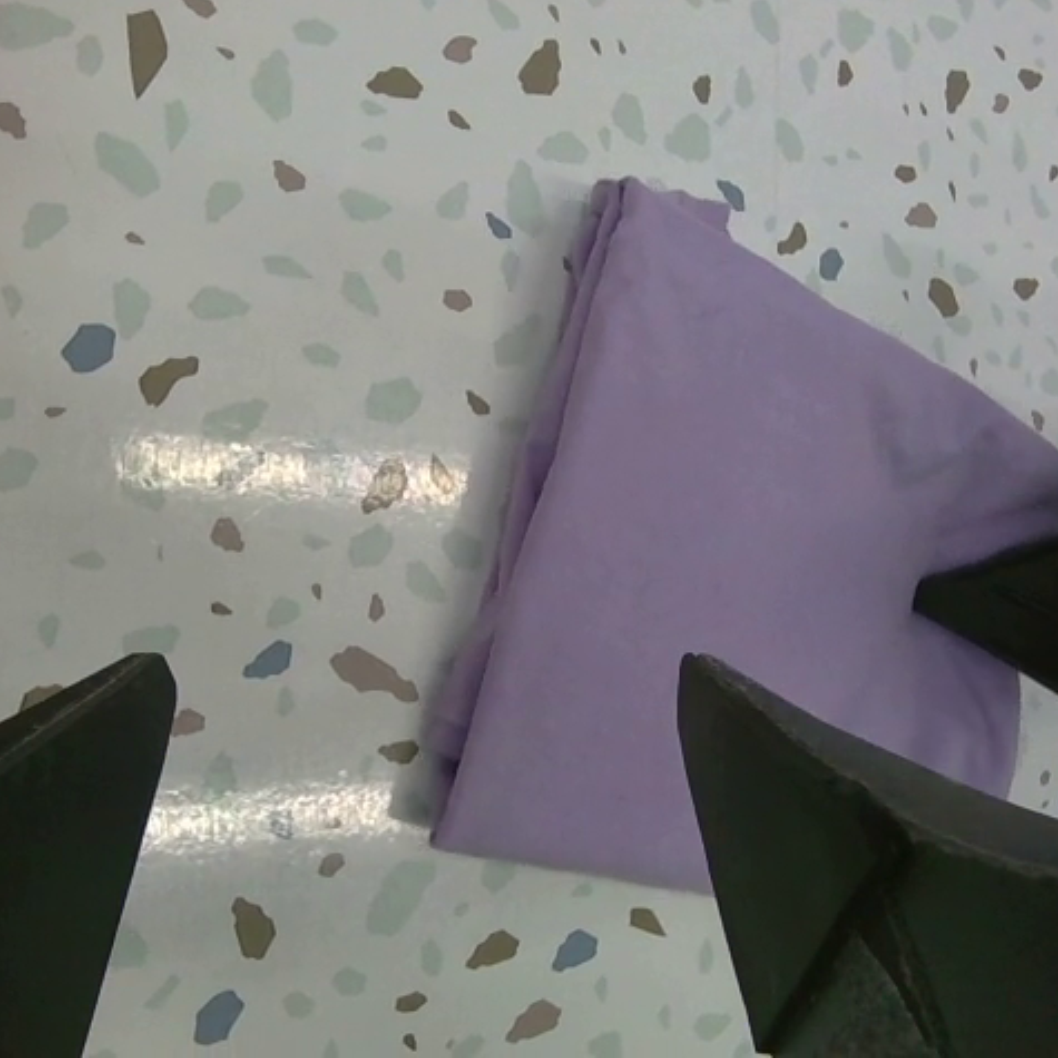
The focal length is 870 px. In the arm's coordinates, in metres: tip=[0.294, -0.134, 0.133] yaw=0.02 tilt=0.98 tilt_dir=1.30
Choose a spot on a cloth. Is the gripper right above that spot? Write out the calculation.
Cloth: pixel (749, 473)
Going straight down, the gripper lands at: (272, 638)
Gap right in the picture ≈ 0.176 m
Gap up in the picture ≈ 0.059 m
Picture right, in the arm's axes = (cos(yaw), sin(yaw)) = (cos(0.02), sin(0.02)) = (1.000, 0.020)
Picture up, in the arm's axes = (-sin(yaw), cos(yaw)) = (-0.020, 1.000)
Move = gap right × picture right + gap up × picture up = 0.176 × (1.000, 0.020) + 0.059 × (-0.020, 1.000) = (0.175, 0.063) m
Goal = tip + move = (0.294, -0.134) + (0.175, 0.063) = (0.469, -0.071) m
Length of the move = √(0.175² + 0.063²) = 0.186 m
Lined up (within 0.02 m)? 0.186 ≥ 0.02, so no
